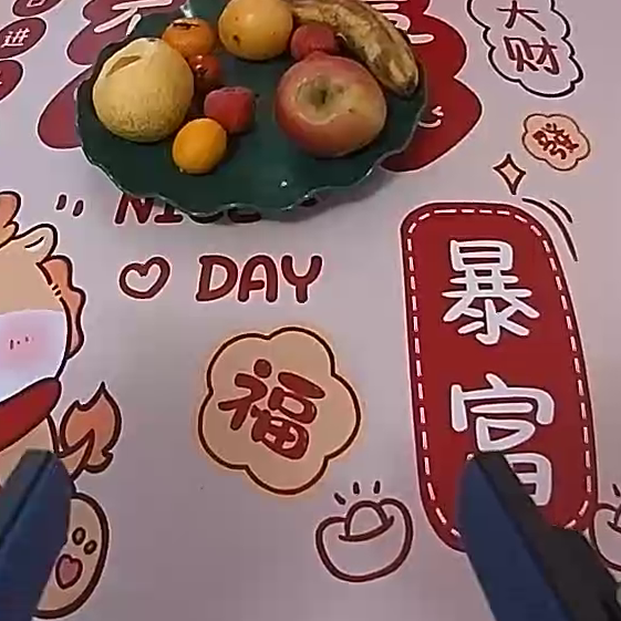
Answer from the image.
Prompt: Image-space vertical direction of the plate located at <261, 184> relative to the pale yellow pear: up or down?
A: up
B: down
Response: B

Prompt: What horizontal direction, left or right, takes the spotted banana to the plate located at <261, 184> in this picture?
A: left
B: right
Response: A

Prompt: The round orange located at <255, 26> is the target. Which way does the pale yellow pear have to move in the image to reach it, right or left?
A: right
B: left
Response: A

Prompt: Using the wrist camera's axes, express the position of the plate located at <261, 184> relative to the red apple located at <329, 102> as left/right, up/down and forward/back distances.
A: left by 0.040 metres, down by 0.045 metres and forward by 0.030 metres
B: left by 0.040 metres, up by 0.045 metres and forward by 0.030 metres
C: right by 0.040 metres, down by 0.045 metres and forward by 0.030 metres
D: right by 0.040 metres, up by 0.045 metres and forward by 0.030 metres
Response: A

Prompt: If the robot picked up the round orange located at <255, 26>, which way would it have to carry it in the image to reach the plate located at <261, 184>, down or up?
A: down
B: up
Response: A

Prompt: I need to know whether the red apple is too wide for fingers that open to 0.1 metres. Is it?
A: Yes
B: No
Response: B

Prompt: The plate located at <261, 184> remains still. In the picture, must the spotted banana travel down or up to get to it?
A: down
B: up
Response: A

